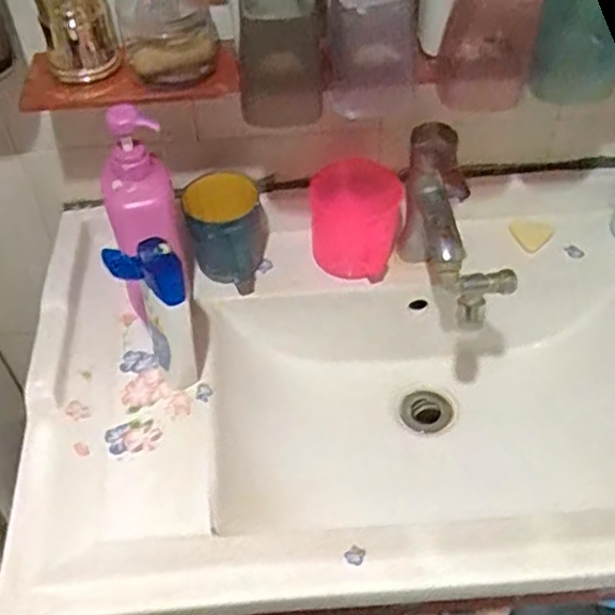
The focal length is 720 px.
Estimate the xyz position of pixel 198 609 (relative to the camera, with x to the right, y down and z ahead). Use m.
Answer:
(-0.085, 0.233, 0.547)

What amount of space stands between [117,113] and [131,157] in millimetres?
47

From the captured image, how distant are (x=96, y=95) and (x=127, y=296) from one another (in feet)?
0.69

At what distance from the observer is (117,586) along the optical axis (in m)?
0.56

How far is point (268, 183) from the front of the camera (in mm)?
830

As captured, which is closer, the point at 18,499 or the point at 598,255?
the point at 18,499

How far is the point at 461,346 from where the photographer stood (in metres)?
0.86

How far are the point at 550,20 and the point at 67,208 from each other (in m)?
0.55

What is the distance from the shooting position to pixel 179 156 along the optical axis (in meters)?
0.75

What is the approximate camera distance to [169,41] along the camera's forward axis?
62.9 centimetres

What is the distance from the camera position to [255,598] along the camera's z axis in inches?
21.62

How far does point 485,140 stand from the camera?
824 millimetres

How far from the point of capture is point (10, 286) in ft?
3.01

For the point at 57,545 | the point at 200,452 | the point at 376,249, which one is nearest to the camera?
the point at 57,545

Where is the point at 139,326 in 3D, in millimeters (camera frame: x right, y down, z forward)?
(-176, 20, 747)

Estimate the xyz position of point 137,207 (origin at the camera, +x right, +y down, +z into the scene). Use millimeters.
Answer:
(-156, -91, 657)

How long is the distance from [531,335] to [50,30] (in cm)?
60.0

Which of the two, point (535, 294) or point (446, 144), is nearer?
point (446, 144)

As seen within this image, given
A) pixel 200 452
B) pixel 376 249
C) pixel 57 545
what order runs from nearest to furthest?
pixel 57 545
pixel 200 452
pixel 376 249

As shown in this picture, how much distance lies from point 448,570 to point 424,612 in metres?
0.16

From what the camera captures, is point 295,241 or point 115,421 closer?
point 115,421

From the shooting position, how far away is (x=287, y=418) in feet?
2.71

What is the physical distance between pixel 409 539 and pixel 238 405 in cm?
30.2
